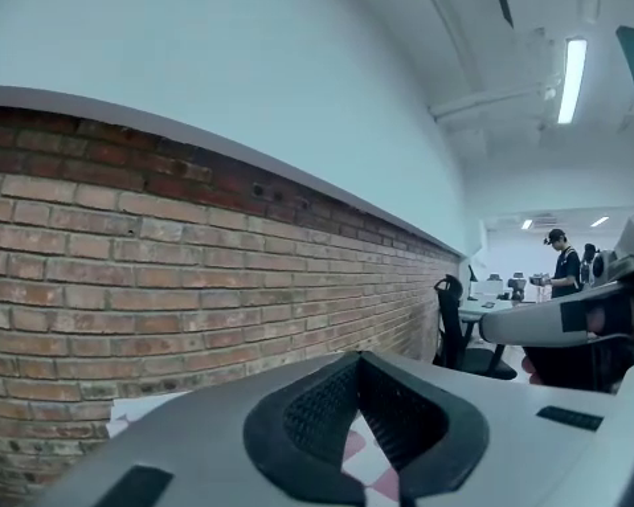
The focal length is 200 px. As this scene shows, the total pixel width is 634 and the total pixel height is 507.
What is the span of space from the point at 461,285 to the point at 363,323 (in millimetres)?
754

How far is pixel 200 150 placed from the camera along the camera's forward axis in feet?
1.746

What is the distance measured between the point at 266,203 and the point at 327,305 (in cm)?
47.3

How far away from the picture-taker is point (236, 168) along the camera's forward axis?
60.7 centimetres

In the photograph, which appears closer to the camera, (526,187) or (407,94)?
(407,94)

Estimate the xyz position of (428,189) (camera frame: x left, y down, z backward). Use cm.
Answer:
(-84.3, -50.2, -134.9)

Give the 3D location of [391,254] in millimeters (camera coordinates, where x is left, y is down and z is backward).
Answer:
(-465, 8, -1201)

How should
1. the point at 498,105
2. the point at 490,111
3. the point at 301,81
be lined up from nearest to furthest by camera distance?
the point at 301,81
the point at 498,105
the point at 490,111

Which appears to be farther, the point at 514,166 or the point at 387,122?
the point at 514,166

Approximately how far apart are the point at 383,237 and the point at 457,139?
7.833 feet

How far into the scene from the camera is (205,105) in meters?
0.405

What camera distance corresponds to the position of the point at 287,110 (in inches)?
21.92

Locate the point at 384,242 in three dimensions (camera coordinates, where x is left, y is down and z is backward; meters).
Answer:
(-0.403, -0.065, -1.152)

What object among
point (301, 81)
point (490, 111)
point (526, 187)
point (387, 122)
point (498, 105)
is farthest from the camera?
point (526, 187)

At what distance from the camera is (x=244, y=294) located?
0.618m

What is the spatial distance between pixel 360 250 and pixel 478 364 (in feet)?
3.823

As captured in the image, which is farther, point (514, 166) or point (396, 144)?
point (514, 166)

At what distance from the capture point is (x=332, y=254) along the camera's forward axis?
0.871 metres

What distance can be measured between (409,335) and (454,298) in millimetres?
483

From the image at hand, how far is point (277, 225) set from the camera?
70.3 cm

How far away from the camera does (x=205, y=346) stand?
1.739ft

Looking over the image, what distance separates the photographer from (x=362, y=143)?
802mm

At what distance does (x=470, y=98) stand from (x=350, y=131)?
170.0cm
